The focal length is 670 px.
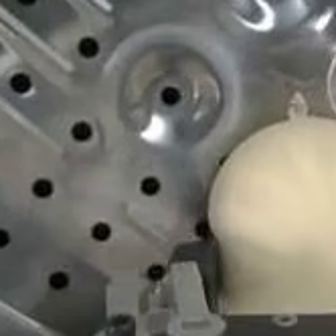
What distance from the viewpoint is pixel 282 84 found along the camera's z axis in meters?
0.228

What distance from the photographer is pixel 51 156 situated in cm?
23.2

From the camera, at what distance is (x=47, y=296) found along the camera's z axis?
246 mm

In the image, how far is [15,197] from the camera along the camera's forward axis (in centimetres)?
23.6

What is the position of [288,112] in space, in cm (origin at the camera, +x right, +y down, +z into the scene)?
(4.2, -1.9, 23.1)

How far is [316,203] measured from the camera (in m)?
0.218

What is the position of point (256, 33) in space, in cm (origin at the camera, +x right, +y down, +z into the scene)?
(3.0, -4.6, 22.2)

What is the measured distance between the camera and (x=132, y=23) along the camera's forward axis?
0.720 feet

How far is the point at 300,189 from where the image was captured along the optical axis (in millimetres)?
220

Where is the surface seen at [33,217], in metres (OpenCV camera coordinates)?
(-0.044, 0.016, 0.238)

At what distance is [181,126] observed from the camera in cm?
23.1

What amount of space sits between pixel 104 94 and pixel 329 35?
7.9 centimetres

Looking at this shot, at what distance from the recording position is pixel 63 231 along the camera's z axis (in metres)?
0.240

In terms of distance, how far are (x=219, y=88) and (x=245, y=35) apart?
0.79 inches
